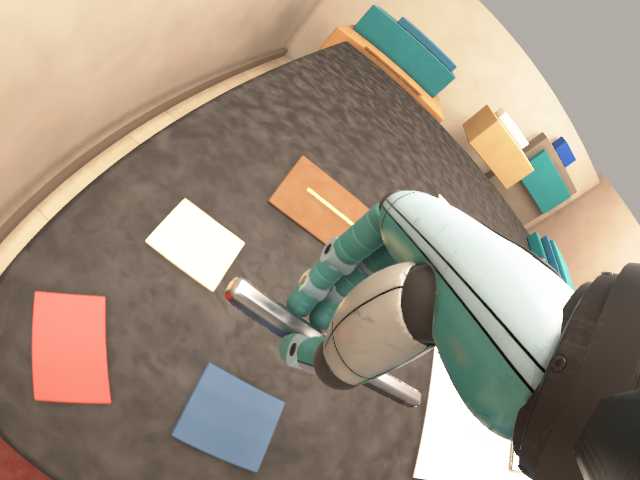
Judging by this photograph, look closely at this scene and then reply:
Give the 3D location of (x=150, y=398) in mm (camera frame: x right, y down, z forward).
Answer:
(-197, 185, 263)

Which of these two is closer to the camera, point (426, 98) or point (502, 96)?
point (426, 98)

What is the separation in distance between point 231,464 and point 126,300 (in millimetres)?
243

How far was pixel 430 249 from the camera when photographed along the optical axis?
8.9 cm

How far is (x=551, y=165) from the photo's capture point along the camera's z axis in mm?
2171

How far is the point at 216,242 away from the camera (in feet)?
1.35

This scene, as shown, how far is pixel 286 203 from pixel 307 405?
34.5 centimetres

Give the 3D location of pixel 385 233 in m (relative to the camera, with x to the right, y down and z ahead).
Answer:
(0.028, -0.003, 0.123)

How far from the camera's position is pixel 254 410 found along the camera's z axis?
0.32 metres

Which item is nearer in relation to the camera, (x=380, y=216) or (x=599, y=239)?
(x=380, y=216)

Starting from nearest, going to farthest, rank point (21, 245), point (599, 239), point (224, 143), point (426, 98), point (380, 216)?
1. point (380, 216)
2. point (224, 143)
3. point (21, 245)
4. point (426, 98)
5. point (599, 239)

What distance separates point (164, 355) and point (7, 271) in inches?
9.52

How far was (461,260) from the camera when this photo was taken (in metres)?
0.07

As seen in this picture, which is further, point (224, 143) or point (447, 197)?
point (447, 197)

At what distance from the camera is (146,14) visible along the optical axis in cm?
72.8

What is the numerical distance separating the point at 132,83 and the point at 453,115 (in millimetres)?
2699

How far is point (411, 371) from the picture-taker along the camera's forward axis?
1.694 ft

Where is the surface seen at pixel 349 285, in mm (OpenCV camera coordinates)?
(21, 32, 201)

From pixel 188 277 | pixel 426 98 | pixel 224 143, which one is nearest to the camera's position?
pixel 188 277

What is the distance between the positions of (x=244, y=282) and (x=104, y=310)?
23.7cm

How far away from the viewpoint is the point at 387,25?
152.5 centimetres

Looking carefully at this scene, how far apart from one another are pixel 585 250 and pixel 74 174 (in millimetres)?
3980

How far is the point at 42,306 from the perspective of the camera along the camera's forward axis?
0.732ft
